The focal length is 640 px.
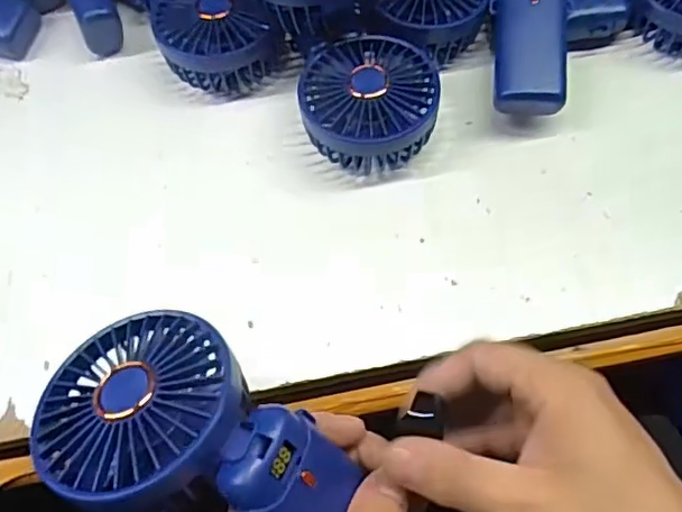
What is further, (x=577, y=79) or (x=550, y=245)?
(x=577, y=79)

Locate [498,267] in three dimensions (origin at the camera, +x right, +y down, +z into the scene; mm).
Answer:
(96, 7, 390)

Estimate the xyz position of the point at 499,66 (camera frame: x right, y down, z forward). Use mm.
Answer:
(101, -121, 409)

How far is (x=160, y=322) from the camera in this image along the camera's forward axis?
28.5 centimetres

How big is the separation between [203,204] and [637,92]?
30.5cm

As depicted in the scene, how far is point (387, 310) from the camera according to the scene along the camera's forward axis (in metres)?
0.380

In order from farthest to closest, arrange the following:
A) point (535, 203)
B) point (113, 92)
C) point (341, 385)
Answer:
point (113, 92)
point (535, 203)
point (341, 385)

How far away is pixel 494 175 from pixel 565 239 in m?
0.062

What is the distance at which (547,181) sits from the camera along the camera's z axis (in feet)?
1.360

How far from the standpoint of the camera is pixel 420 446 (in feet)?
0.833

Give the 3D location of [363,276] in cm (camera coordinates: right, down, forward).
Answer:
(1.4, 1.3, 39.0)

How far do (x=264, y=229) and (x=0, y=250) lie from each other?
16.8 cm

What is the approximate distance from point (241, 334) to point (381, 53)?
0.198 meters

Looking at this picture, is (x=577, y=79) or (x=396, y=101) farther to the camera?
(x=577, y=79)

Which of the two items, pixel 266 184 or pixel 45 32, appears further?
pixel 45 32

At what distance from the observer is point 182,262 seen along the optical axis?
39.5 centimetres

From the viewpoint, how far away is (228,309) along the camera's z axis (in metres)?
0.383

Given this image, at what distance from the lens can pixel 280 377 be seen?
14.36 inches

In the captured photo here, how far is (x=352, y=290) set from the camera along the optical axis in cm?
38.7

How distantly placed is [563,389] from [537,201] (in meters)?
0.184

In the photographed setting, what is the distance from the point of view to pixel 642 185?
0.410 metres

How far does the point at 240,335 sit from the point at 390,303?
0.298 ft

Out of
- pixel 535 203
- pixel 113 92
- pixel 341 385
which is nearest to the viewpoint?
pixel 341 385
